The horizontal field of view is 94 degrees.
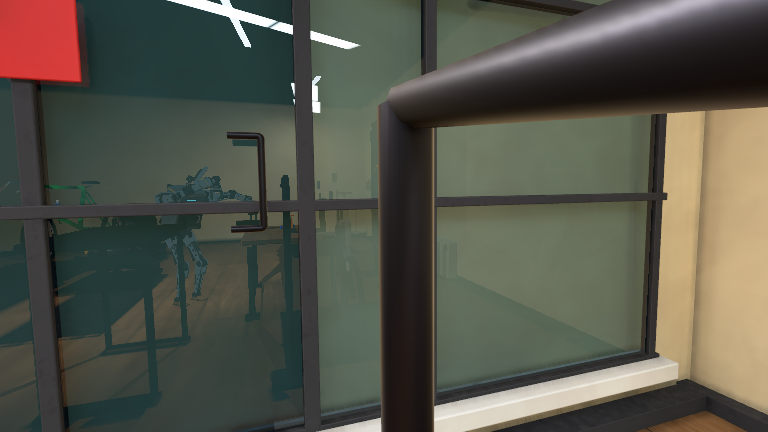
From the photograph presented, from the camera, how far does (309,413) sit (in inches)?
53.84

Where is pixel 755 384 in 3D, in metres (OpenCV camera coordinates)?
(1.977, 0.897, 1.919)

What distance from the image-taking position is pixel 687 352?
7.205ft

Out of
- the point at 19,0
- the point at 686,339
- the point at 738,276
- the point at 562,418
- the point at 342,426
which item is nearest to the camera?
the point at 19,0

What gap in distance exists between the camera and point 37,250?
3.538 feet

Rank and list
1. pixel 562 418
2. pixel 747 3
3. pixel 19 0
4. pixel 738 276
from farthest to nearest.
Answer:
pixel 738 276
pixel 562 418
pixel 19 0
pixel 747 3

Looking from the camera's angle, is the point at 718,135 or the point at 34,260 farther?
the point at 718,135

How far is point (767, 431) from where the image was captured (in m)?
1.787

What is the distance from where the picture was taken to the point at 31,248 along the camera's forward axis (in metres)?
1.074

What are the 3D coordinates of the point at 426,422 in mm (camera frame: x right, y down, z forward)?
(38, 183, 320)

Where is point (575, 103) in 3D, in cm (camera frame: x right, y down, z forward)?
(7.0, -4.1, 13.1)

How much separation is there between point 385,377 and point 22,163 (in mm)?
1319

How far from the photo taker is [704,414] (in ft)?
6.585

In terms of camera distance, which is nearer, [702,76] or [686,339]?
[702,76]

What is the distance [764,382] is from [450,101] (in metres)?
2.736

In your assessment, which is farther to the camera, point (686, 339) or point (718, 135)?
point (686, 339)

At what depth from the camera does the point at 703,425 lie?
1916 millimetres

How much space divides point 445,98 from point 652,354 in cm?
236.8

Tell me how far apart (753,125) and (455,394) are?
6.808 feet

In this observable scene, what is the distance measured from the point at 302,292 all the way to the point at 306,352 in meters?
0.230

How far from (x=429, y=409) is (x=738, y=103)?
0.309 m

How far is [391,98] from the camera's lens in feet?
0.971

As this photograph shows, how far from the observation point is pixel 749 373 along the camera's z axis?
194.2cm
